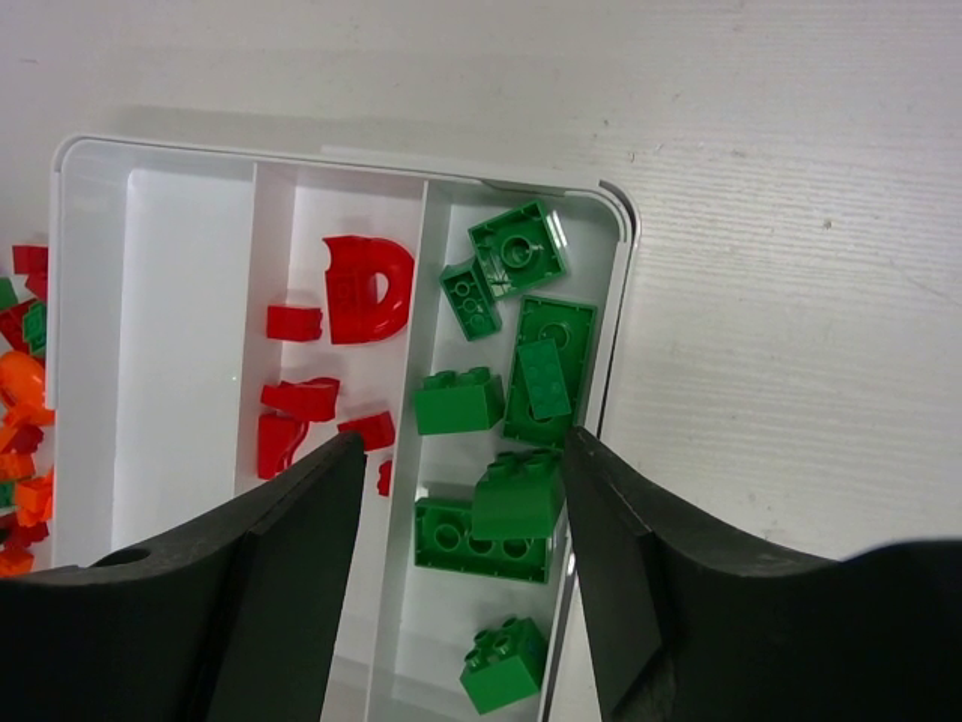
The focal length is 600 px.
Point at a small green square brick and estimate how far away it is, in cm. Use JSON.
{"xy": [543, 375], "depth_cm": 24.4}
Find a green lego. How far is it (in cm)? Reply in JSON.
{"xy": [519, 244], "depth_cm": 24.8}
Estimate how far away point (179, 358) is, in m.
0.316
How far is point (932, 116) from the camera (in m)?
0.230
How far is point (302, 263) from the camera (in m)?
0.290
